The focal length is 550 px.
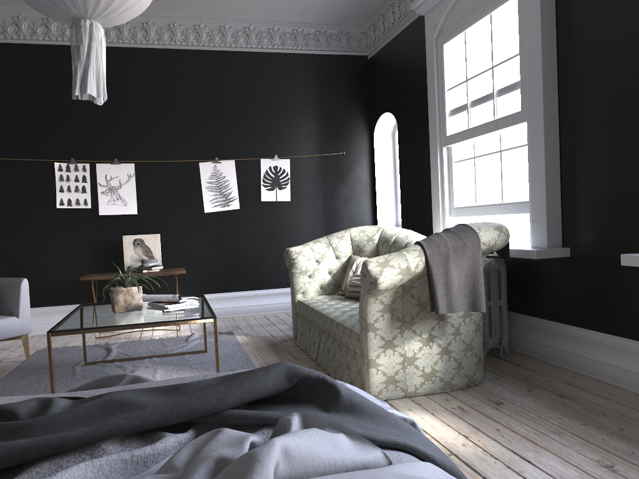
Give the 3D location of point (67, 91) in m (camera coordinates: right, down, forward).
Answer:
(-3.10, -1.96, 6.80)

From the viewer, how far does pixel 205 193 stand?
7.27 meters

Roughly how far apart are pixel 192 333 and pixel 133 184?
220 cm

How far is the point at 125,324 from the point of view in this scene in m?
3.74

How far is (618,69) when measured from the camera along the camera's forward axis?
357 cm

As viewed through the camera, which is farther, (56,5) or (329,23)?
(329,23)

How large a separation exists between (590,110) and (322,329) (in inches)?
103

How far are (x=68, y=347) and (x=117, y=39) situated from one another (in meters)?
3.80

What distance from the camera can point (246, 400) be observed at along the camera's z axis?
4.45 ft

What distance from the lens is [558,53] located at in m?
4.10

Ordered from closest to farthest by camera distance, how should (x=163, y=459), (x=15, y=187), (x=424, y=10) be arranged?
(x=163, y=459), (x=424, y=10), (x=15, y=187)

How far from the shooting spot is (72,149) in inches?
269

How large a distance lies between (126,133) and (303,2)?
108 inches

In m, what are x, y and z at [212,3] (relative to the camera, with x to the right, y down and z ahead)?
(-1.29, -2.99, 6.69)

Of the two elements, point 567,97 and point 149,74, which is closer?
point 567,97

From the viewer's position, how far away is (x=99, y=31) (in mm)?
2750

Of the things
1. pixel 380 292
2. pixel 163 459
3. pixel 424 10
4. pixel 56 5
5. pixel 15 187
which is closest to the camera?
pixel 163 459

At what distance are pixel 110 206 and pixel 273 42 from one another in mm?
3021

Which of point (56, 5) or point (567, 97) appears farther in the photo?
point (567, 97)

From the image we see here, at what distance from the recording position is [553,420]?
3.14 meters

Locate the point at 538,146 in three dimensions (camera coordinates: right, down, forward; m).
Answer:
(1.65, -0.79, 4.17)

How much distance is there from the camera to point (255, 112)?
742cm

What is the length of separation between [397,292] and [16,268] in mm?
5230
